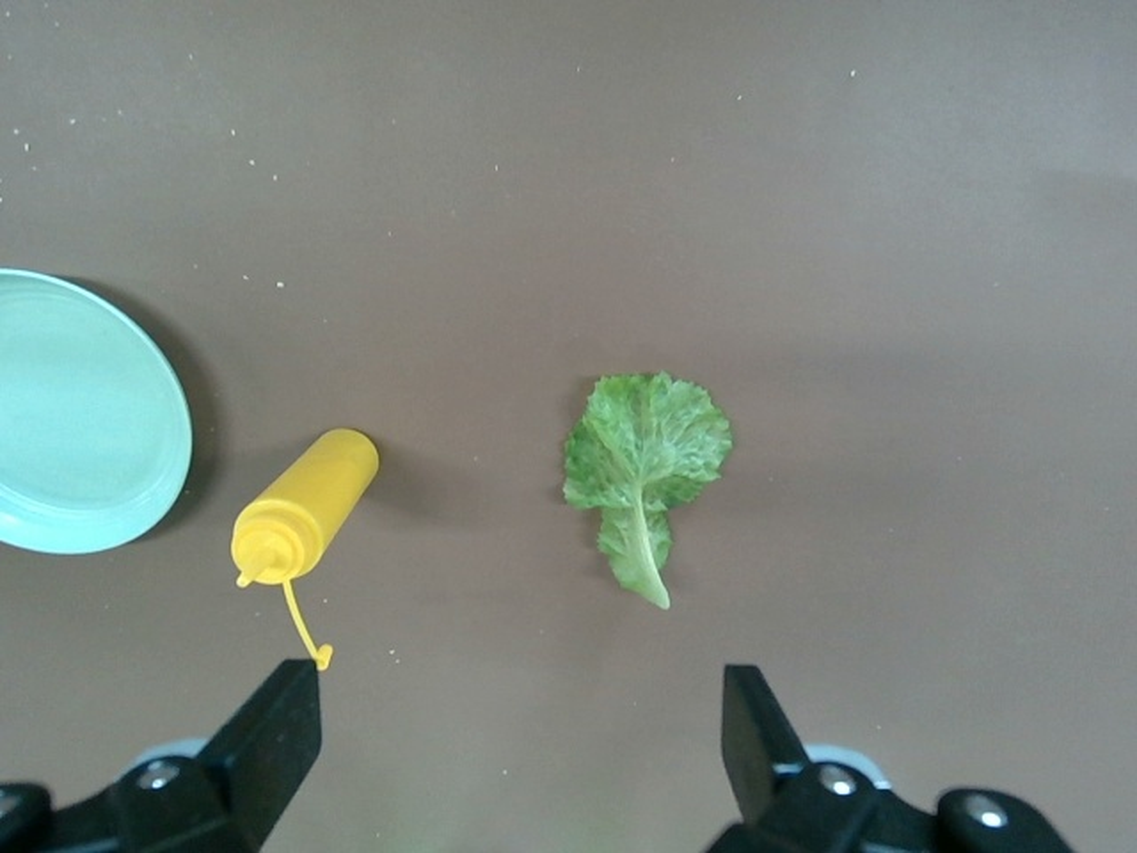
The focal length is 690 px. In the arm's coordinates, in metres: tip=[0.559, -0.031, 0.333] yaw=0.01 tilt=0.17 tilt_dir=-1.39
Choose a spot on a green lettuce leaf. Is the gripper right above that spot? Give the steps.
Green lettuce leaf: pixel (649, 443)
Where the gripper would land: (538, 380)
Gap right in the picture ≈ 0.077 m
Gap up in the picture ≈ -0.042 m
Picture right, in the arm's axes = (cos(yaw), sin(yaw)) = (cos(0.01), sin(0.01)) = (1.000, 0.010)
Picture up, in the arm's axes = (-sin(yaw), cos(yaw)) = (-0.010, 1.000)
Move = gap right * picture right + gap up * picture up = 0.077 * (1.000, 0.010) + (-0.042) * (-0.010, 1.000) = (0.077, -0.041) m
Goal = tip + move = (0.559, -0.031) + (0.077, -0.041) = (0.636, -0.072) m
Distance to move = sqrt(0.077^2 + (-0.041)^2) = 0.087 m
Lined up (within 0.02 m)? 0.087 >= 0.02, so no
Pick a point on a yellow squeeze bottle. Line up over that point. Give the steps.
Yellow squeeze bottle: pixel (281, 534)
Where the gripper would land: (538, 380)
Gap right in the picture ≈ -0.130 m
Gap up in the picture ≈ -0.044 m
Picture right, in the arm's axes = (cos(yaw), sin(yaw)) = (cos(0.01), sin(0.01)) = (1.000, 0.010)
Picture up, in the arm's axes = (-sin(yaw), cos(yaw)) = (-0.010, 1.000)
Move = gap right * picture right + gap up * picture up = -0.130 * (1.000, 0.010) + (-0.044) * (-0.010, 1.000) = (-0.130, -0.045) m
Goal = tip + move = (0.559, -0.031) + (-0.130, -0.045) = (0.429, -0.076) m
Distance to move = sqrt((-0.130)^2 + (-0.045)^2) = 0.138 m
Lined up already (within 0.02 m)? 0.138 >= 0.02, so no
